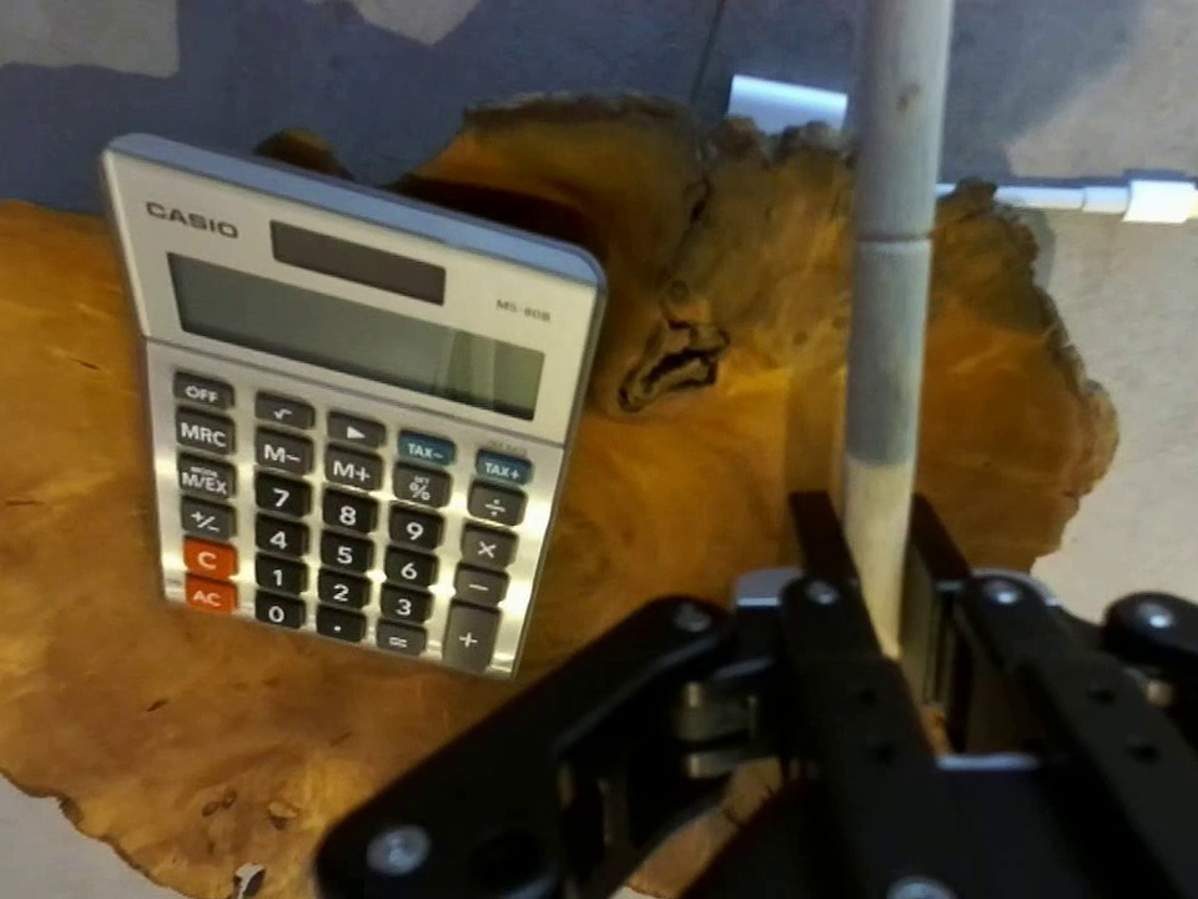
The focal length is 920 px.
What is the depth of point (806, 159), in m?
0.174
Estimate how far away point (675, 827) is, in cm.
11.6
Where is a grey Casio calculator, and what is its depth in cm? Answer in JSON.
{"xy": [367, 322], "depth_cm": 19.9}
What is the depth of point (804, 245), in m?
0.182
